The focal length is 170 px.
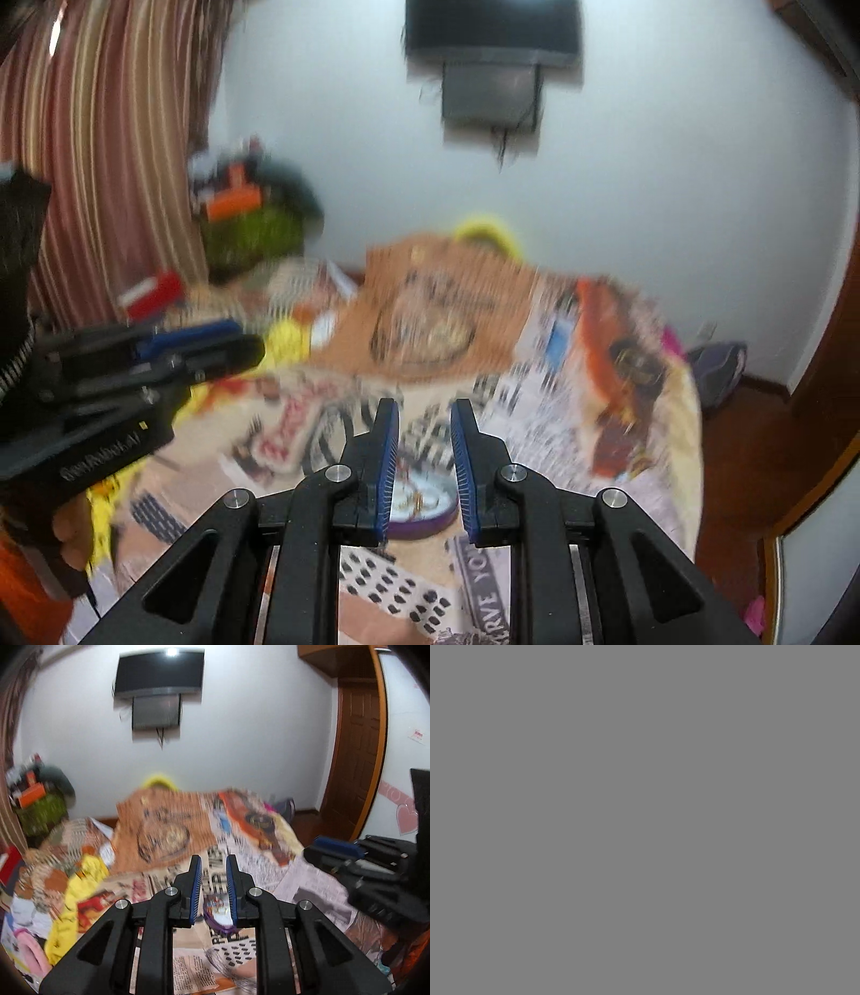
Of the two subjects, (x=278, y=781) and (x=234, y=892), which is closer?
(x=234, y=892)

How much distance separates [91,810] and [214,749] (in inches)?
53.47

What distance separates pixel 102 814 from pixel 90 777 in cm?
40.0

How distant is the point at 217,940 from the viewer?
0.24 metres

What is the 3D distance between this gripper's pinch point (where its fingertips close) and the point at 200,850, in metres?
0.43

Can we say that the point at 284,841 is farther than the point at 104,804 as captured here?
No

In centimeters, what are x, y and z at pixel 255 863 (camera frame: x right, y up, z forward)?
(11.2, -12.7, 44.8)

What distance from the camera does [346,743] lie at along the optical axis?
4.529 feet

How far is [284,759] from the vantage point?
163.2 centimetres

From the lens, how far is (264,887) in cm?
37.7

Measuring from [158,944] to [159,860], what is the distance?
0.55 m

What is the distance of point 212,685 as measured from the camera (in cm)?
109.6

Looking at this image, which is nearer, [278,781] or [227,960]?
[227,960]

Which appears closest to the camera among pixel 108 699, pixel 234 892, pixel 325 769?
pixel 234 892

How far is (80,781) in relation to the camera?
114.9 cm

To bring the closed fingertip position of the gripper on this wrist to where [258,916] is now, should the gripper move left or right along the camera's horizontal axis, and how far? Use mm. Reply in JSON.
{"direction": "right", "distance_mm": 20}

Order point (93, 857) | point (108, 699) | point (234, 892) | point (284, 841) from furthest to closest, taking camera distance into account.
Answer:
point (108, 699)
point (284, 841)
point (93, 857)
point (234, 892)

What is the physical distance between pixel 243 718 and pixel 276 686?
0.57 m

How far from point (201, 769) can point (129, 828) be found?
1.01m

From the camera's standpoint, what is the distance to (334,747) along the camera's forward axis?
5.215ft

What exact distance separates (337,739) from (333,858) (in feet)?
7.43

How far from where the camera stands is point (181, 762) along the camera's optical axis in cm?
139.1

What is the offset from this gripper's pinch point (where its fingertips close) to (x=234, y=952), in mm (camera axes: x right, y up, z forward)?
(34, -201, 89)

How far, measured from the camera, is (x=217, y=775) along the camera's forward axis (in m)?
1.54

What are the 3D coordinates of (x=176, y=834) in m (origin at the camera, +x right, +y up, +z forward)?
(-0.156, -0.063, 0.646)

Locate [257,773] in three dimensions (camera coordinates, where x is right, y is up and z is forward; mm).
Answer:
(436, 466, 1632)

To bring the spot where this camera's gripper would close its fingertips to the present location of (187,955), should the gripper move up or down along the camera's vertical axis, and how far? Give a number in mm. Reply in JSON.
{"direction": "down", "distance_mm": 206}
